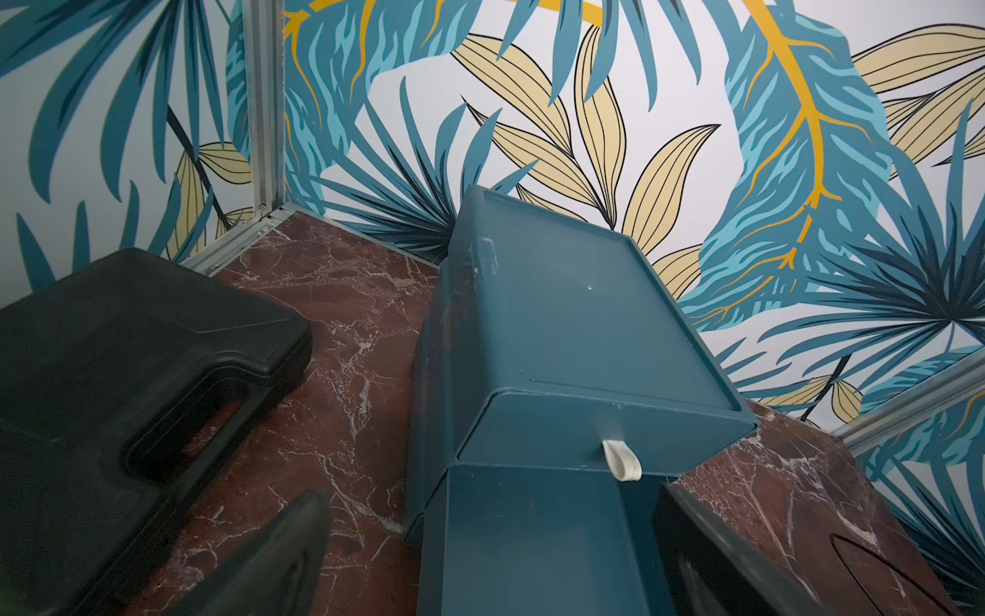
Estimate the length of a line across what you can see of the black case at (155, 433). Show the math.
Real size ≈ 24.3 cm
Opposite edges: (155, 256), (155, 568)
Size in pixels = 568 - 256 = 312 px
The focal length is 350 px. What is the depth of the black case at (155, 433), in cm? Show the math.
Depth = focal length × real size / size in pixels = 350 × 24.3 / 312 = 27.3 cm
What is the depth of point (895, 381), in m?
0.644
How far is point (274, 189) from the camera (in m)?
0.559
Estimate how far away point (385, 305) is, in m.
0.484
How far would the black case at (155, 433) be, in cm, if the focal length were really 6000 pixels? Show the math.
Depth = focal length × real size / size in pixels = 6000 × 24.3 / 312 = 467.3 cm
